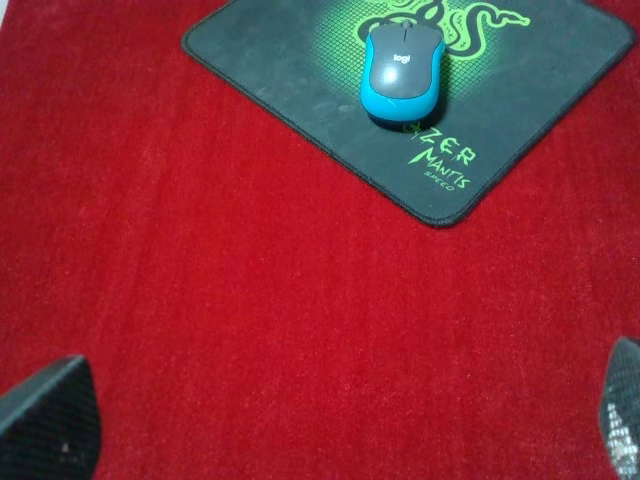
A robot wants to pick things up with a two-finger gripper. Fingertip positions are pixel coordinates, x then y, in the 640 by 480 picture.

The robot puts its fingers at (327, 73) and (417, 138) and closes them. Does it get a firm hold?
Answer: No

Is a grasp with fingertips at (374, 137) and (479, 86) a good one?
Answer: No

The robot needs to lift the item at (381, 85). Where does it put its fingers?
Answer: [[348, 79], [452, 89]]

